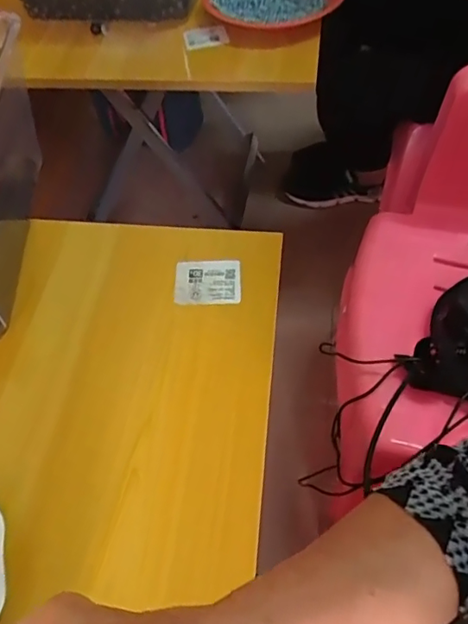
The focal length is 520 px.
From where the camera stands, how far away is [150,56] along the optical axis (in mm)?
795

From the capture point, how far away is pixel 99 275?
0.48m

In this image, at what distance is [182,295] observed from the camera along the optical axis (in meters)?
0.46

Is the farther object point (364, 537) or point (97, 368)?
point (97, 368)

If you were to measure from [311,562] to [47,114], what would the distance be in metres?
1.62

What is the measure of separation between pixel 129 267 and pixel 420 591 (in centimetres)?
33.9

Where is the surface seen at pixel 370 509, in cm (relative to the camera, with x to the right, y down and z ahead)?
(7.3, 10.7, 28.8)

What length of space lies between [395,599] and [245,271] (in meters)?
0.29

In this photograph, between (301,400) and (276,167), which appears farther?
(276,167)

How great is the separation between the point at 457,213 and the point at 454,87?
16.9 cm

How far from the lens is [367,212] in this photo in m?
1.21

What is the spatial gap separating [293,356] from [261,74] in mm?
486

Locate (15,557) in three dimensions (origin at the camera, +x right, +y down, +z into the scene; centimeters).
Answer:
(-15.4, 17.3, 36.0)

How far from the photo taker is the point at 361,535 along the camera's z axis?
27.1 cm

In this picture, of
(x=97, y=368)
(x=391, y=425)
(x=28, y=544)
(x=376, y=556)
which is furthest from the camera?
(x=391, y=425)

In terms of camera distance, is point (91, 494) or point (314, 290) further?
point (314, 290)

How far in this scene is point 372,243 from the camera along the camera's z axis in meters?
0.71

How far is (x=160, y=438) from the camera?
0.39 metres

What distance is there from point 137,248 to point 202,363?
0.14m

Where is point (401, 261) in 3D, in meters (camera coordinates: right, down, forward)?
(0.222, -0.068, 0.708)

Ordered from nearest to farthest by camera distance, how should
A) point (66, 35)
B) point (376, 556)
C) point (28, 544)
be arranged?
point (376, 556), point (28, 544), point (66, 35)

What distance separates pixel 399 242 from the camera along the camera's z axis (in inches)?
28.47

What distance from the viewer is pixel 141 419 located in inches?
15.73
